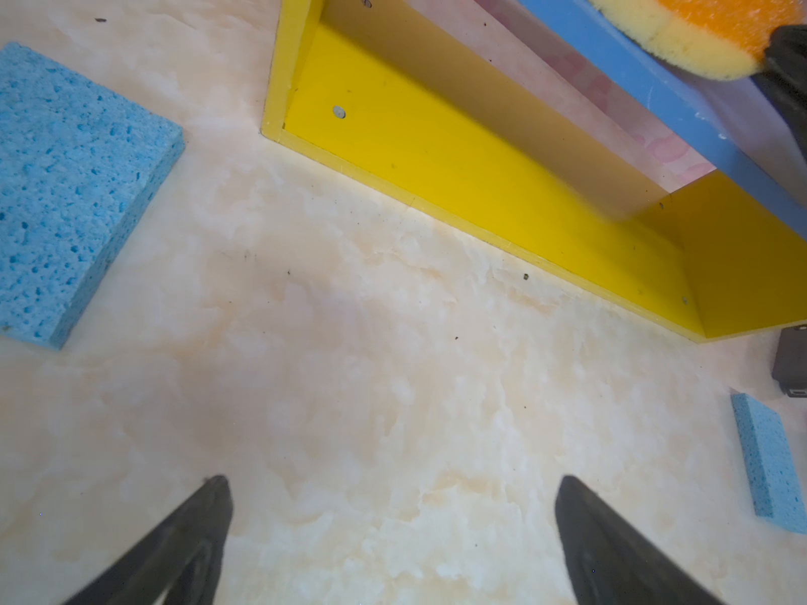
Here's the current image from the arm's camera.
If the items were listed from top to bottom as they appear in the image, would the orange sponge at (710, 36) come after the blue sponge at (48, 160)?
no

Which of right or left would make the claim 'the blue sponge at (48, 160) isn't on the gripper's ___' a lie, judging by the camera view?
left

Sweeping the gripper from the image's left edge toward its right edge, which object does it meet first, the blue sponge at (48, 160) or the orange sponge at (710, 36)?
the blue sponge

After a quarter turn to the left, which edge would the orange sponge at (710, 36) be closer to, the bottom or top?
top

